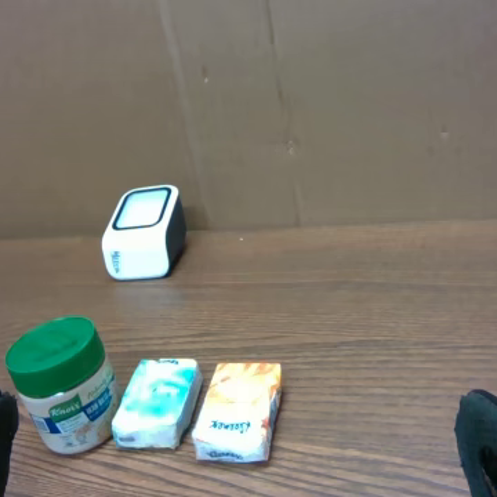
If I stand where the camera is, which way do I move my hand to go from the white-and-teal tissue pack to the jar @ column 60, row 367, left or right?
A. left
B. right
-> A.
After turning the image 90 degrees counterclockwise, is the white-and-teal tissue pack below or above the jar?
A. above
B. below
-> A.
